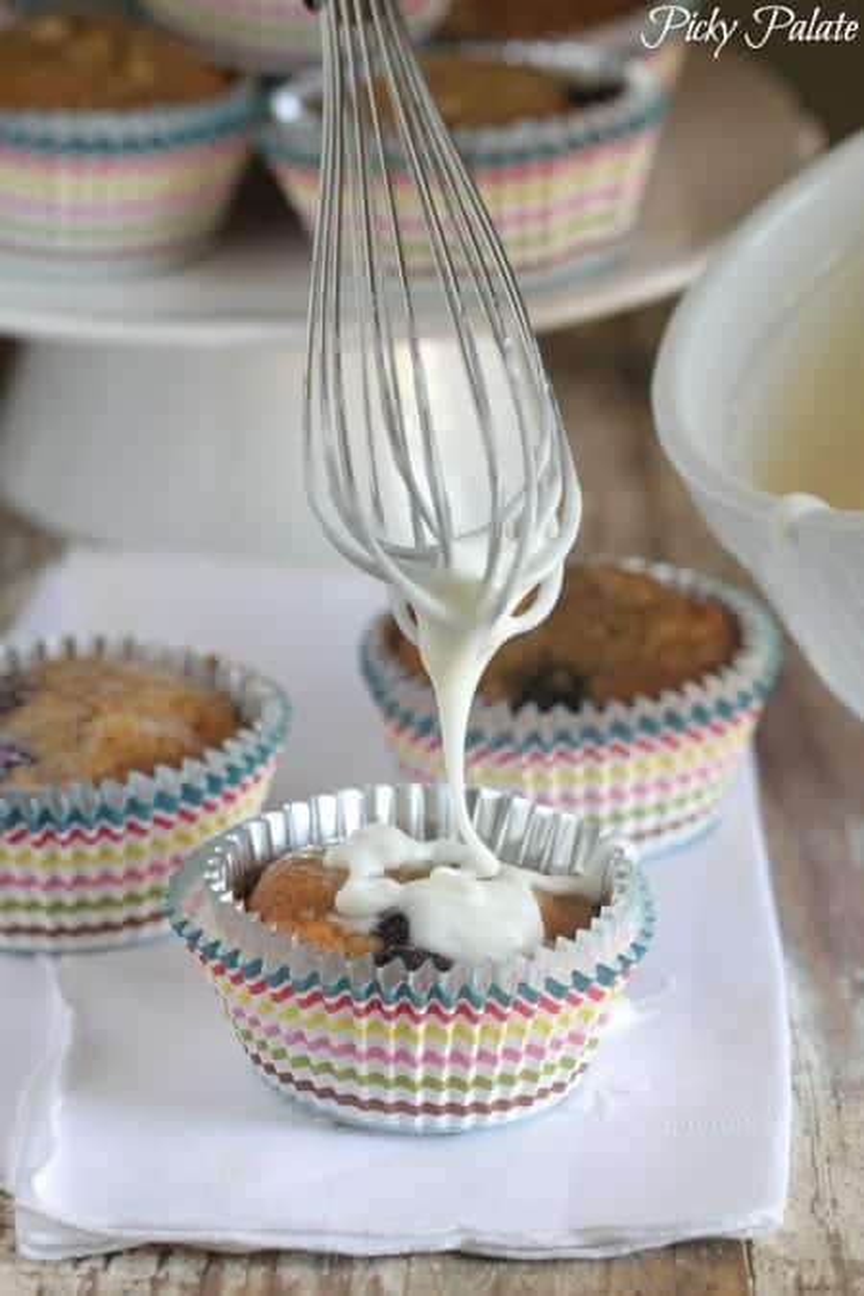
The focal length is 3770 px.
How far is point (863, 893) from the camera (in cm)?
65.6
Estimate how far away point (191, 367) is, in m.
0.806
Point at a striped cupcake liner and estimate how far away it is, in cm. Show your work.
Position in the image: (423, 1008)
Endpoints: (200, 962), (626, 982)
Apparent span = √((626 − 200)² + (982 − 962)²) = 426 px
Actual span ≈ 6.3 cm
Distance = focal length × actual span ÷ apparent span = 3770 × 6.3 ÷ 426 = 55.8 cm
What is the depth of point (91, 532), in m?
0.815
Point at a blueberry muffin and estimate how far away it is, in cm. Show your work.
Position in the image: (603, 701)
Endpoints: (384, 720), (772, 682)
Apparent span = √((772 − 384)² + (720 − 682)²) = 390 px
Actual span ≈ 6.8 cm
Distance = focal length × actual span ÷ apparent span = 3770 × 6.8 ÷ 390 = 65.7 cm
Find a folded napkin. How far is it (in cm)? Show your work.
Position in the image: (371, 1193)
Endpoints: (60, 962), (786, 1170)
Apparent span = √((786 − 60)² + (1170 − 962)²) = 755 px
Actual span ≈ 11.5 cm
Distance = focal length × actual span ÷ apparent span = 3770 × 11.5 ÷ 755 = 57.4 cm
